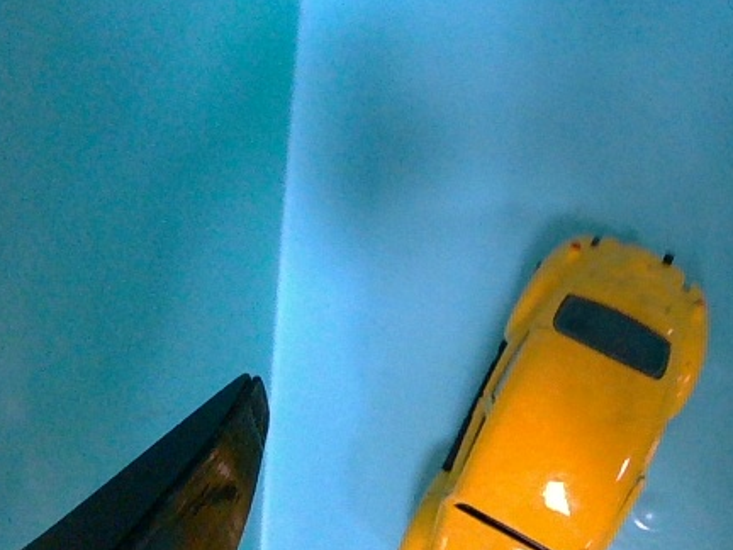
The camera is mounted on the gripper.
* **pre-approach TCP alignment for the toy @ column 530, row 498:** Right 4 millimetres; down 49 millimetres
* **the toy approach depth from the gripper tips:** 18 millimetres
